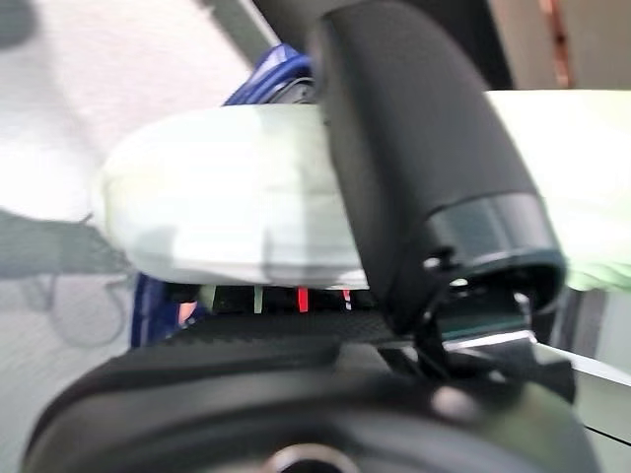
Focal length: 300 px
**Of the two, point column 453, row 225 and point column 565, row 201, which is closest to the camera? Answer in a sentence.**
Between point column 453, row 225 and point column 565, row 201, the one that comes first in depth is point column 453, row 225.

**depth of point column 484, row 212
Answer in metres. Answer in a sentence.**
Point column 484, row 212 lies at roughly 0.047 meters from the camera.

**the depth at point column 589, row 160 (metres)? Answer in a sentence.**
The camera sees point column 589, row 160 at a depth of 0.087 meters.

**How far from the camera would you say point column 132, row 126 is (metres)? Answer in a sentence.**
In camera coordinates, point column 132, row 126 has a depth of 0.409 meters.

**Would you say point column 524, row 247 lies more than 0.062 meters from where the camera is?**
No.

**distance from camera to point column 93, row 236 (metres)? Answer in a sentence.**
Measured from the camera, point column 93, row 236 is 0.398 meters away.

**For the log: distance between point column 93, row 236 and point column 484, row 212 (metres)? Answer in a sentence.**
Measured in 3D, the distance from point column 93, row 236 to point column 484, row 212 is 0.473 meters.

